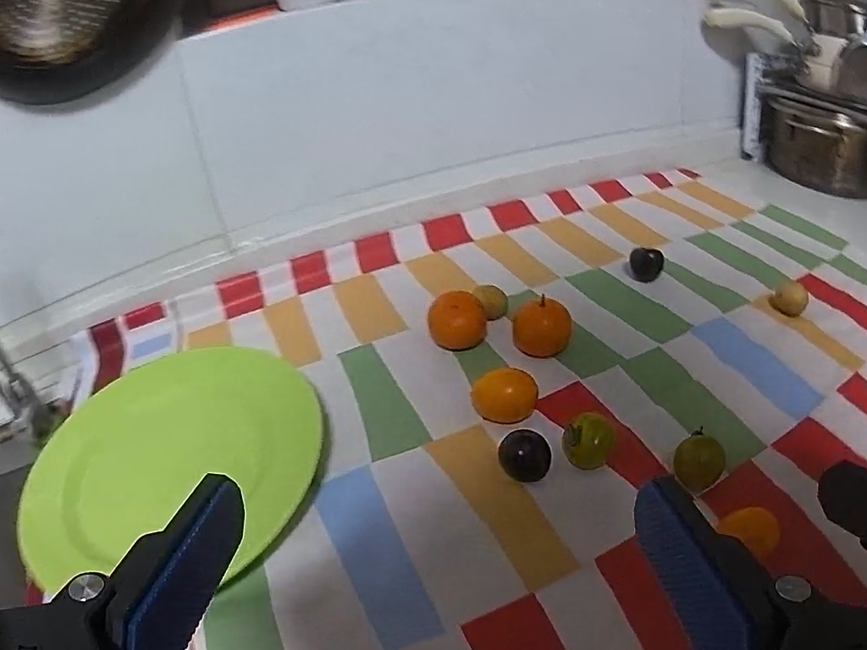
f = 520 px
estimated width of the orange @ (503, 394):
38 mm.
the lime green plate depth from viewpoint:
323 mm.
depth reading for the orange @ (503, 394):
287 mm.
